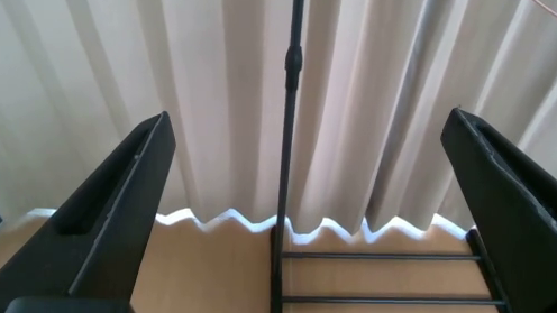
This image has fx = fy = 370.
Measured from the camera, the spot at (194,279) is 130.1 cm away.
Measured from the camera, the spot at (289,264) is 135.7 cm away.
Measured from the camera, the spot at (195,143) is 117.2 cm away.
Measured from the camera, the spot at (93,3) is 88.2 cm away.
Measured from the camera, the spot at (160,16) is 88.9 cm away.
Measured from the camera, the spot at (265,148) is 117.3 cm away.
